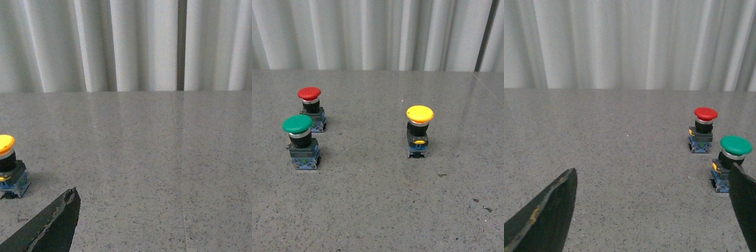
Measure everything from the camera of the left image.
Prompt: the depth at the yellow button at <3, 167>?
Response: ~12.4 in.

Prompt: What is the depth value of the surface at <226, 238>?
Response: ~10.0 in.

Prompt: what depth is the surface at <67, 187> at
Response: ~13.7 in.

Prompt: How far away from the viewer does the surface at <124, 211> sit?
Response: ~11.8 in.

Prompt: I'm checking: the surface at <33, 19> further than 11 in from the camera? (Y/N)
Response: Y.

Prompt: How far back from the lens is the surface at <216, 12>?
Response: ~22.9 in.

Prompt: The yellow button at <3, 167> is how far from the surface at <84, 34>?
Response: ~16.3 in.

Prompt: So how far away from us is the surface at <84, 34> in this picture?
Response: ~24.8 in.

